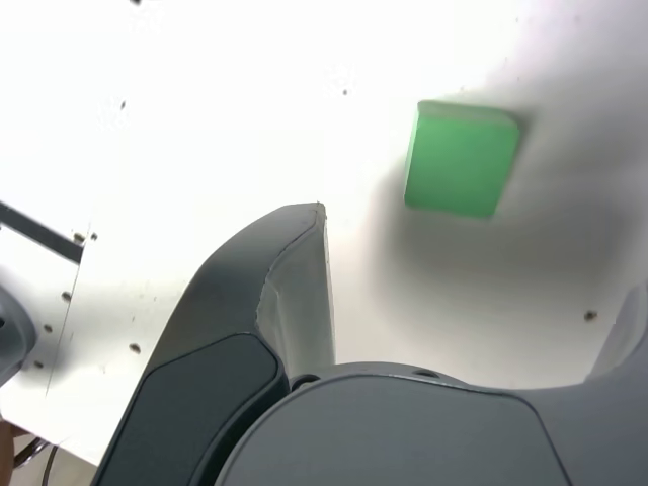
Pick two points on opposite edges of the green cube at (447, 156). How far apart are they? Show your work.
Actual size ≈ 4.1 cm
Edge pixels: (409, 151), (510, 166)
Size in pixels = sqrt((510 - 409)^2 + (166 - 151)^2) = 102 px
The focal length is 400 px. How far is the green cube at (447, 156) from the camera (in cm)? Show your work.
Distance = focal length * actual size / size in pixels = 400 * 4.1 / 102 = 16.1 cm
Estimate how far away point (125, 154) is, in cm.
23.9
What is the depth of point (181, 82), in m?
0.21
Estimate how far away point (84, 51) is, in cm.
21.2
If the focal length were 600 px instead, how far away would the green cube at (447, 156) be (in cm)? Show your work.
Distance = focal length * actual size / size in pixels = 600 * 4.1 / 102 = 24.1 cm
